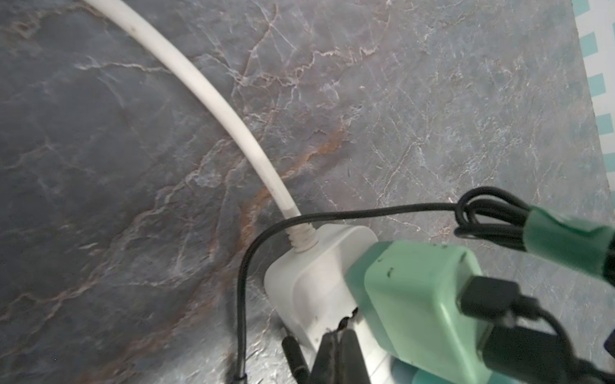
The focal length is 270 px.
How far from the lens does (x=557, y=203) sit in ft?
0.892

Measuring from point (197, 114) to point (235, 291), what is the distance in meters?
0.074

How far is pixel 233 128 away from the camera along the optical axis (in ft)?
0.409

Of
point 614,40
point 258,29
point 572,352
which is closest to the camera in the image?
point 572,352

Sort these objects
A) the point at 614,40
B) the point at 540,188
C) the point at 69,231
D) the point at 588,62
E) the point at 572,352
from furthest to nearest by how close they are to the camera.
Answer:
the point at 588,62 → the point at 614,40 → the point at 540,188 → the point at 69,231 → the point at 572,352

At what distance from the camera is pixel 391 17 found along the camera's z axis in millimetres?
182

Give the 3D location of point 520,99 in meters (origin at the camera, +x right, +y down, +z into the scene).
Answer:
(0.215, -0.087, 0.253)

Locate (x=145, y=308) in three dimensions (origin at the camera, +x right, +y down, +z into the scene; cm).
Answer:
(-6.0, 4.1, 11.0)

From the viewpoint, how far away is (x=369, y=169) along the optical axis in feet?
0.533

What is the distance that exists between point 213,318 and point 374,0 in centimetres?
19.5

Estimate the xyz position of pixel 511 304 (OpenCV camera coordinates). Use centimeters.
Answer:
(5.5, 2.8, 6.7)

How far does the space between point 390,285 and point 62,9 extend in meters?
0.146

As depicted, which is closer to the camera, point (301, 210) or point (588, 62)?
point (301, 210)

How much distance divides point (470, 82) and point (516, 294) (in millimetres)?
203

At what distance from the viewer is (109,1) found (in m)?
0.110

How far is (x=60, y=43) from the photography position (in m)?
0.107

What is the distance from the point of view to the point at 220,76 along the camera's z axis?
0.130m

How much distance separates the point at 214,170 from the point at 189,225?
24 mm

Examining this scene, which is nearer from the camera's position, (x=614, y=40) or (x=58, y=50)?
(x=58, y=50)

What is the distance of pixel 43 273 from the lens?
10.0 cm

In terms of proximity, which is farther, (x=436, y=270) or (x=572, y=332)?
(x=572, y=332)

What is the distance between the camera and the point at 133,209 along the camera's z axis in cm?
11.1

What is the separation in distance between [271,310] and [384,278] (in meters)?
0.064
